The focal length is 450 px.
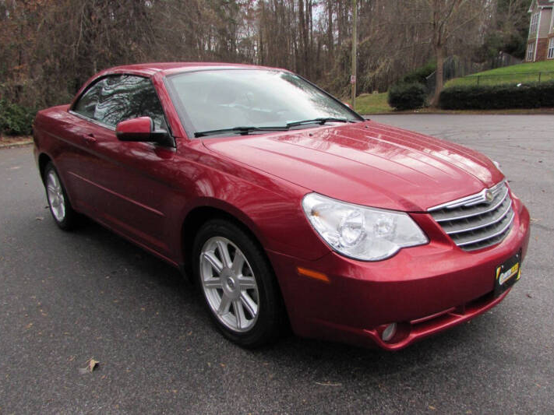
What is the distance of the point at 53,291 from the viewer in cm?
337

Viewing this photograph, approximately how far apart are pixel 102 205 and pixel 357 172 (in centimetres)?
231

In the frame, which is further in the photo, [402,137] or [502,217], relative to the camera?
[402,137]

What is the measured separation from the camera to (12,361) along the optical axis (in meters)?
2.54

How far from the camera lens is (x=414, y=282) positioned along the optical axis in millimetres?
1923

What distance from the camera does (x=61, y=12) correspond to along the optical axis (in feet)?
49.6

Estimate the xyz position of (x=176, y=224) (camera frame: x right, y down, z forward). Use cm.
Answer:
(-62, 11, 278)

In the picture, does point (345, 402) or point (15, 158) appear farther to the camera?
point (15, 158)

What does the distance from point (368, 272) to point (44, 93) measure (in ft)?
54.6

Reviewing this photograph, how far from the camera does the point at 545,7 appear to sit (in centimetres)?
4349

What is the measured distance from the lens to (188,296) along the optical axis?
3264mm

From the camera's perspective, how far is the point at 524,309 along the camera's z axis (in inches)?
113

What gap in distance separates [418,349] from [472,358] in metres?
0.28

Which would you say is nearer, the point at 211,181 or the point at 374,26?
the point at 211,181

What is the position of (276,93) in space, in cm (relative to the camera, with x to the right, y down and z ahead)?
(-1, -89, 351)

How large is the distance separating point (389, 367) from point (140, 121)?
2054 millimetres

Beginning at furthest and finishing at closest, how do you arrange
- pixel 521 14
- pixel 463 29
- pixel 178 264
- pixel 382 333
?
pixel 521 14
pixel 463 29
pixel 178 264
pixel 382 333

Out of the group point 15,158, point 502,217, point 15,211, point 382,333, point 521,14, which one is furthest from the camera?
point 521,14

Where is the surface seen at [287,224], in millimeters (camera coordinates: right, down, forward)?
(52, 80, 2097)

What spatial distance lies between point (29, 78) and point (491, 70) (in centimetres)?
3569

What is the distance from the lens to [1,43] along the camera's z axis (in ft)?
49.2

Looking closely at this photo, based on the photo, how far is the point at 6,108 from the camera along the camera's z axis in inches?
558

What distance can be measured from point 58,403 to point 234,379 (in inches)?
33.8
